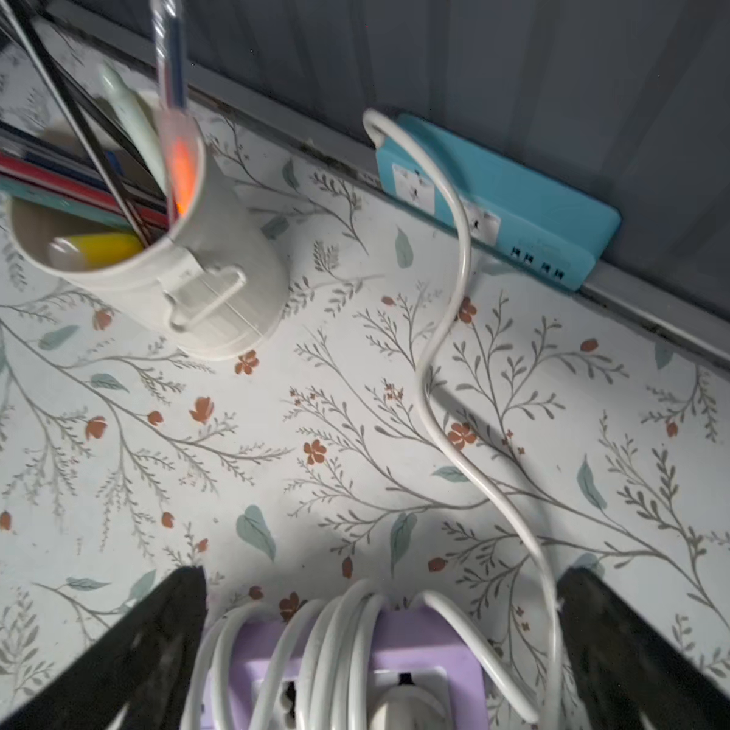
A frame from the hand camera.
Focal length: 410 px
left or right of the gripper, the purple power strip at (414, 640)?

right

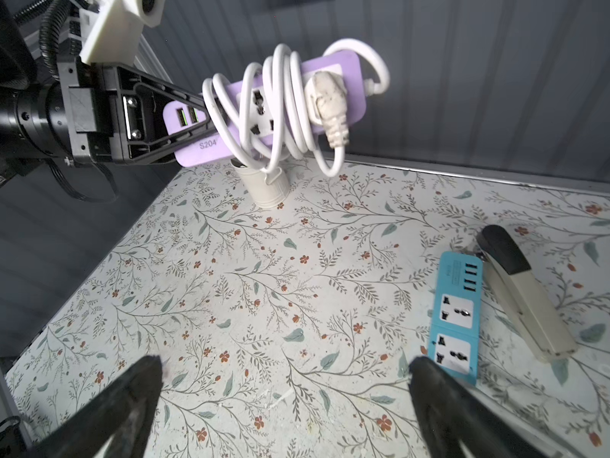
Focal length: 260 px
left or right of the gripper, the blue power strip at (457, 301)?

right

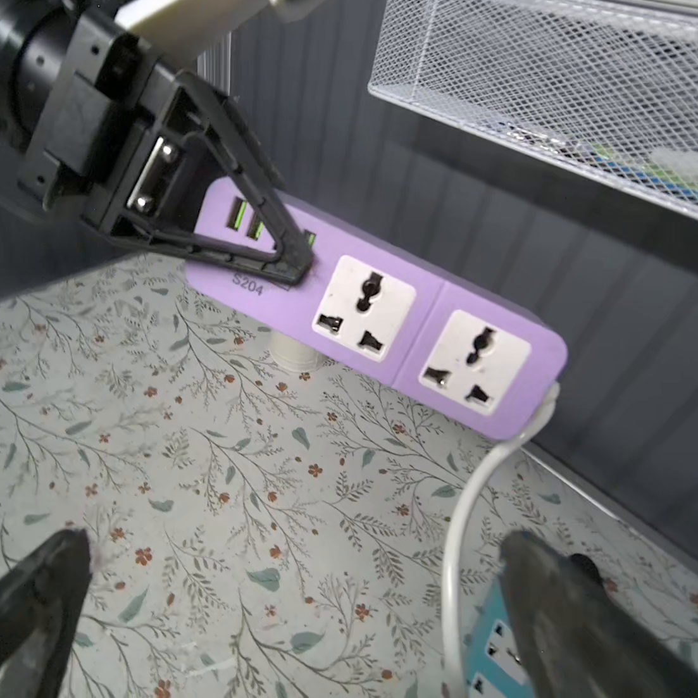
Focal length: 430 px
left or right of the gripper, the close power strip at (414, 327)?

right

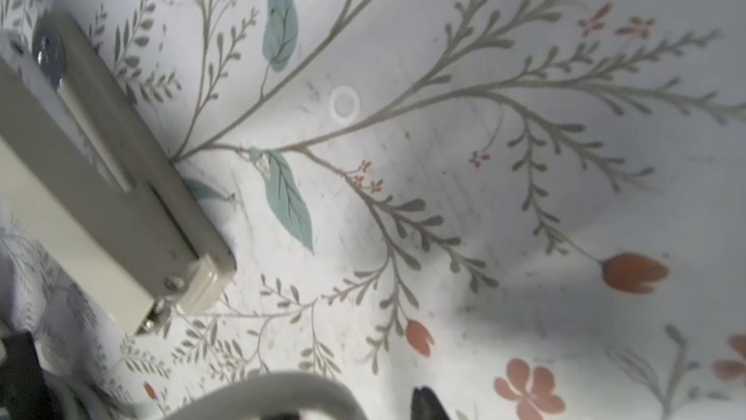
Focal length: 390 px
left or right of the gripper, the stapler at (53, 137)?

left

